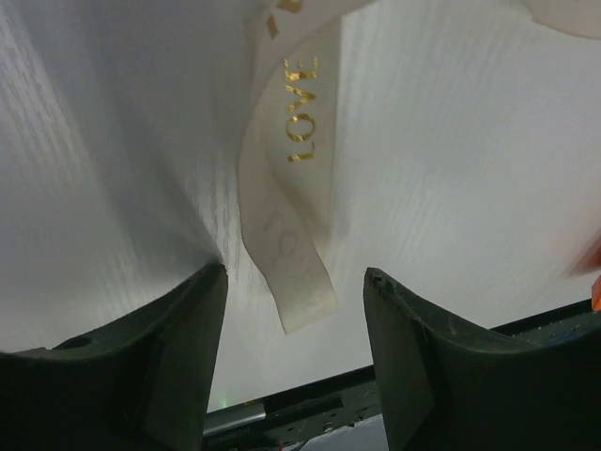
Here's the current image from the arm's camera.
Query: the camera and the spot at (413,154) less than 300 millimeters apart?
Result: yes
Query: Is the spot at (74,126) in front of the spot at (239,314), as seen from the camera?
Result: yes
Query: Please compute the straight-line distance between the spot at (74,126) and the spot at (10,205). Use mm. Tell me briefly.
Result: 33 millimeters
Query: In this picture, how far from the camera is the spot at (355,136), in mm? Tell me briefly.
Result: I'd say 126 millimeters.
